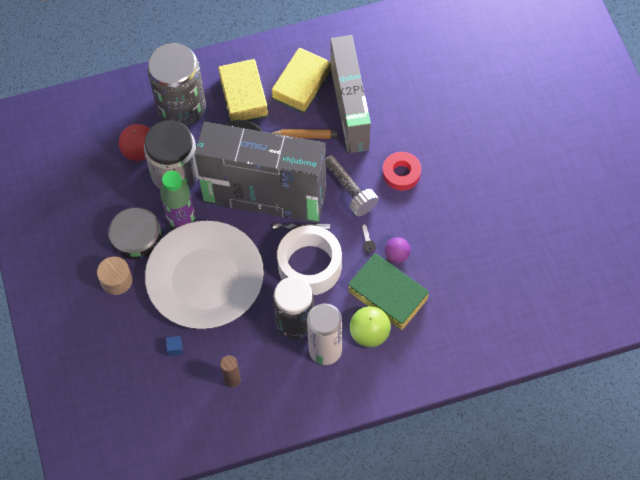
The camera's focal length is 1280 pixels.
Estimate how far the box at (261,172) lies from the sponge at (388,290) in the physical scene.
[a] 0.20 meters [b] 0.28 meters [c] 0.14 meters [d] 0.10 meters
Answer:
b
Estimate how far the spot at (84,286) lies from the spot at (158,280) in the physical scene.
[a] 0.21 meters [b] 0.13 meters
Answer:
b
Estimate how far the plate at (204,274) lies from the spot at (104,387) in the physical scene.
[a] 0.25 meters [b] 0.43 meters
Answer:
a
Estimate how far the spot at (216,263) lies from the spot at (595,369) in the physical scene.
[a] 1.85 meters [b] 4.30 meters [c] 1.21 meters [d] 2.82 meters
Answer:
c
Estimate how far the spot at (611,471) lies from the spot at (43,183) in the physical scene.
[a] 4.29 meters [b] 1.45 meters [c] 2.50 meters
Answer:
b
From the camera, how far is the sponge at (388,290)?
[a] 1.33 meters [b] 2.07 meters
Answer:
b
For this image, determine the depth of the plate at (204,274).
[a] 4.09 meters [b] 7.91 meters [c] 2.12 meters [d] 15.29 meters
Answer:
c
